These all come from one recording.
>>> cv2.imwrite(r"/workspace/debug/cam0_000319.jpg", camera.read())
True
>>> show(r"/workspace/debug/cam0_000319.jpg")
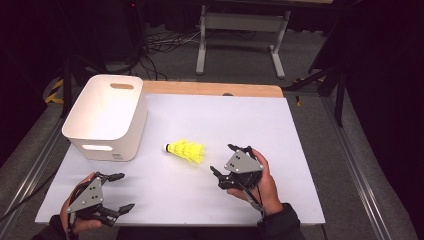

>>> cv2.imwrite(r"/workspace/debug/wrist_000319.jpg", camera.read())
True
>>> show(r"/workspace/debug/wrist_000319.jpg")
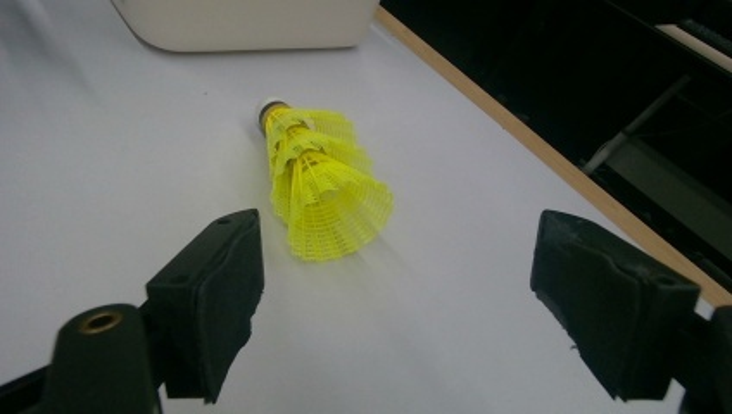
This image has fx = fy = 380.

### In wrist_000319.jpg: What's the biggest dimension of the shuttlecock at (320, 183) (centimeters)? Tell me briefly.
Probably 10.0 centimeters.

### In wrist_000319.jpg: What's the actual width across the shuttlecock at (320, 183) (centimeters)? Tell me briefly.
Just about 6.2 centimeters.

